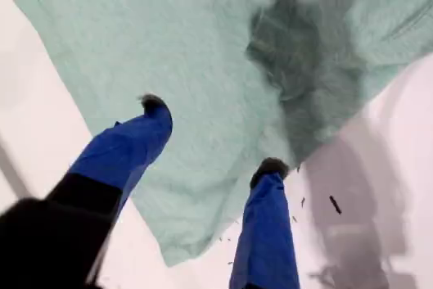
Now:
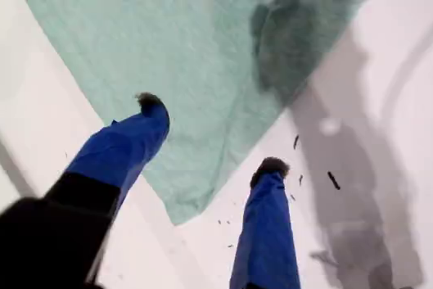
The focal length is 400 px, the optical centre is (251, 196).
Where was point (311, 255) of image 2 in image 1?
[310, 274]
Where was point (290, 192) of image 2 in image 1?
[292, 213]
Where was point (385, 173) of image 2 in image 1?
[386, 200]
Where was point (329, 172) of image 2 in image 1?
[331, 196]
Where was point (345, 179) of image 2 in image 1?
[346, 201]
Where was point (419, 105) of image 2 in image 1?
[422, 137]
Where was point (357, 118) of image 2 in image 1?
[360, 146]
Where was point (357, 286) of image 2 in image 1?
out of view
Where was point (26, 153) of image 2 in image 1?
[28, 161]
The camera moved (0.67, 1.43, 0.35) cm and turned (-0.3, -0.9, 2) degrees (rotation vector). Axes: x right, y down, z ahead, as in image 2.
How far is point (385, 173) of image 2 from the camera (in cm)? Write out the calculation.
In image 1: (386, 200)
Lens distortion: small
Without the rotation = (386, 200) rotated by (0.3, 0.9, -2) degrees = (393, 193)
Shift in y = 193 - 173 = 20 px
Pixels from centre = 193 - 196 = -3 px
Depth = (focal length · move down - pixels from centre · move ahead) / shift = (400 · 1.43 - (-3) · 0.35) / 20 = (572 - (-1.05)) / 20 = 573.05 / 20 = 28.7 cm
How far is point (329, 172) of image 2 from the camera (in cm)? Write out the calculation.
In image 1: (331, 196)
Lens distortion: small
Without the rotation = (331, 196) rotated by (0.3, 0.9, -2) degrees = (337, 191)
Shift in y = 191 - 172 = 19 px
Pixels from centre = 191 - 196 = -5 px
Depth = (focal length · move down - pixels from centre · move ahead) / shift = (400 · 1.43 - (-5) · 0.35) / 19 = (572 - (-1.75)) / 19 = 573.75 / 19 = 30.2 cm
